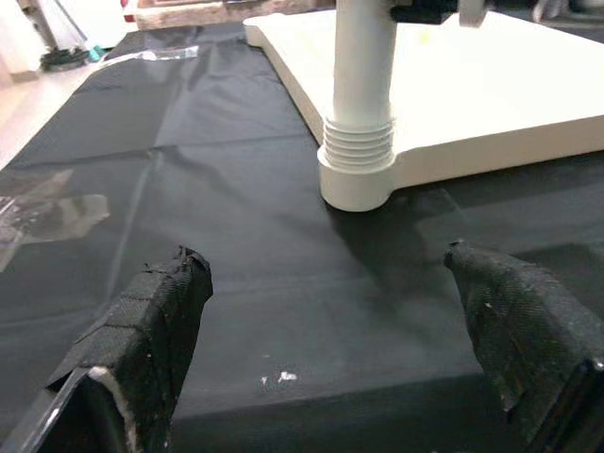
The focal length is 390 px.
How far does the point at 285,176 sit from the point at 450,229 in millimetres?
138

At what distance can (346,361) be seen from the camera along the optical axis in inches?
7.29

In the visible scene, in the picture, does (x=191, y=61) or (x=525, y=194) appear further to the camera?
(x=191, y=61)

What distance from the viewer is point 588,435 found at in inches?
2.42

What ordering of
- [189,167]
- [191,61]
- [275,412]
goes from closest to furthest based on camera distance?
[275,412] → [189,167] → [191,61]

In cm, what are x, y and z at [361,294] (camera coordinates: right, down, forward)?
(3.3, 3.8, 21.6)

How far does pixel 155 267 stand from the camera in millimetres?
84

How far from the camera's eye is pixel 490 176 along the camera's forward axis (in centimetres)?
29.6

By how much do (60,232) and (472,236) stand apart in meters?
0.29

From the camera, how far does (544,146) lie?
28.4 centimetres

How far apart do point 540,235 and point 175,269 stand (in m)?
0.24

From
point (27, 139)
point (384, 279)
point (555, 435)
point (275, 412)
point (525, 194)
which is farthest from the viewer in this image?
point (27, 139)

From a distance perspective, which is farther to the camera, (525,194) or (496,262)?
(525,194)

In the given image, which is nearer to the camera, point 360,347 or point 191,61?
point 360,347

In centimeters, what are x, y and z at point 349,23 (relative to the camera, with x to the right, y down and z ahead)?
(2.5, -10.9, 20.2)

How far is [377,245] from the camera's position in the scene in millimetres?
245

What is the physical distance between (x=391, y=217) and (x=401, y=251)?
3.4cm

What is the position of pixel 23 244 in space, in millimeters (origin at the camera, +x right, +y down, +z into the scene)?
(-201, 13, 273)

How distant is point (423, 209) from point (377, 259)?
0.06 m

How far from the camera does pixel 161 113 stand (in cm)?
44.0

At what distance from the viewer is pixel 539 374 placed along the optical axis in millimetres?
67

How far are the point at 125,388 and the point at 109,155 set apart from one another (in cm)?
36.1

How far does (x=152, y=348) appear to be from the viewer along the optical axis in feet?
0.23
